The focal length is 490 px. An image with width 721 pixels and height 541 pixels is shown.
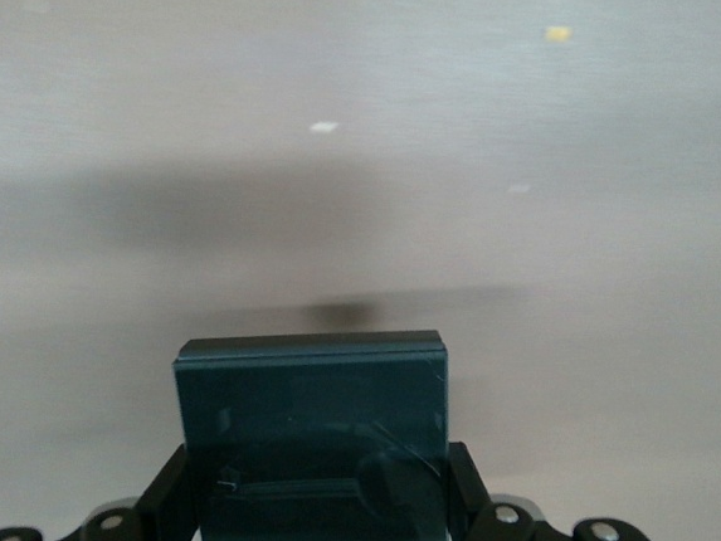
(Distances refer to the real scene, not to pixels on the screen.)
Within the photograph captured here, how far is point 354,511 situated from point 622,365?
0.414 feet

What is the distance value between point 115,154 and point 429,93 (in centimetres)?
10.8

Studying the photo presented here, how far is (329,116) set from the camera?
0.538 feet

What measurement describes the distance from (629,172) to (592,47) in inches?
1.77

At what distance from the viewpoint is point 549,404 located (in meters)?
0.196

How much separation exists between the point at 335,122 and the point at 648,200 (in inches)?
4.53

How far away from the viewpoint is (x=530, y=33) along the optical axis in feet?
0.522

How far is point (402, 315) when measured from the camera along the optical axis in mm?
184

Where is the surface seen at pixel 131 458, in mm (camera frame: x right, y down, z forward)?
(-94, 78, 197)

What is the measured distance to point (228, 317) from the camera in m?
0.182

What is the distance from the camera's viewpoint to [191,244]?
0.174m

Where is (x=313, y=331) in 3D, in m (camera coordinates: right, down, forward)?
(-0.018, 0.023, 0.184)

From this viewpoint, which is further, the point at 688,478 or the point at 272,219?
the point at 688,478

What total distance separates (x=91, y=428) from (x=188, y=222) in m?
0.096

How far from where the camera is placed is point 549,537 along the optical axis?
10.5 centimetres

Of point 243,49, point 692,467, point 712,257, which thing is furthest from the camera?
point 692,467

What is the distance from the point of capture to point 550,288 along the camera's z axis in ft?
0.601

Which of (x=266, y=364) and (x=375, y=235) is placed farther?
(x=375, y=235)

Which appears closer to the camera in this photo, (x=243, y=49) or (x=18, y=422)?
(x=243, y=49)

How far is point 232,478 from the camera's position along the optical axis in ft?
0.420

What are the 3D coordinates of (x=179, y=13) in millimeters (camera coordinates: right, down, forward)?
(-57, -82, 154)

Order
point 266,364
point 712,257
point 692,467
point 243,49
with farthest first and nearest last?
1. point 692,467
2. point 712,257
3. point 243,49
4. point 266,364
